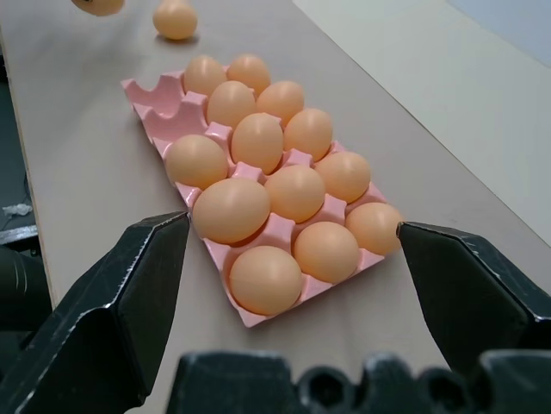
* **point <328, 260> observed depth:** 20 centimetres
* **point <276, 289> z distance from camera:** 18 centimetres
* **measured depth of point <301, 198>:** 22 centimetres
* **depth reading for point <230, 179>:** 21 centimetres
